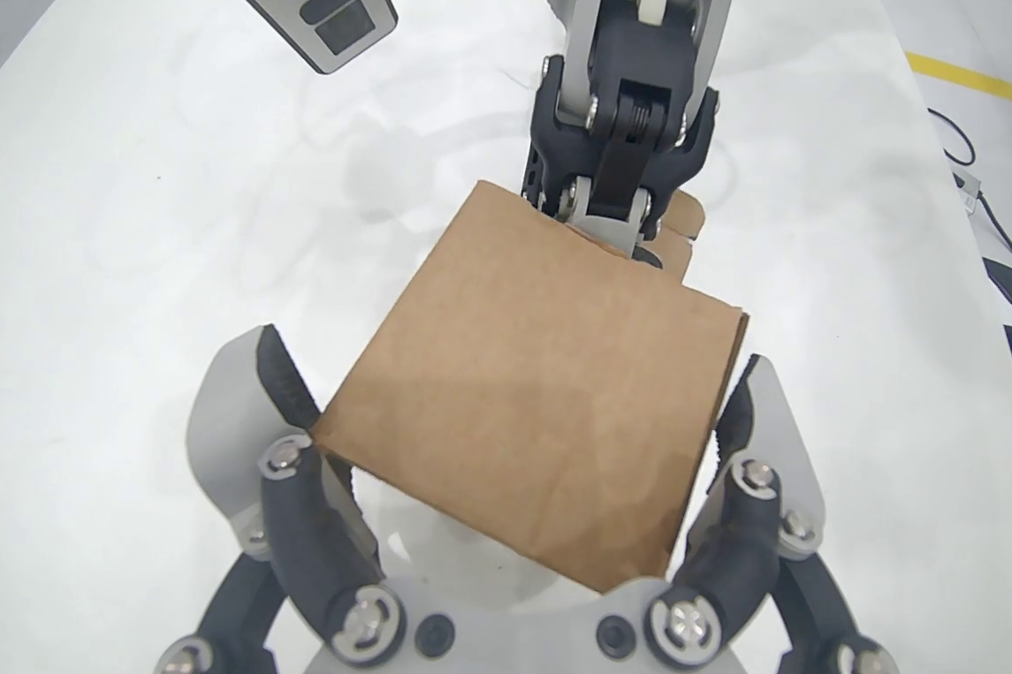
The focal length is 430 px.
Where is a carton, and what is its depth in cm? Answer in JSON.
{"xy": [530, 474], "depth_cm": 8.9}
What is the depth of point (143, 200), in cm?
18.4
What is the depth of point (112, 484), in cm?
14.3
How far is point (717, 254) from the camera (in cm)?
21.7
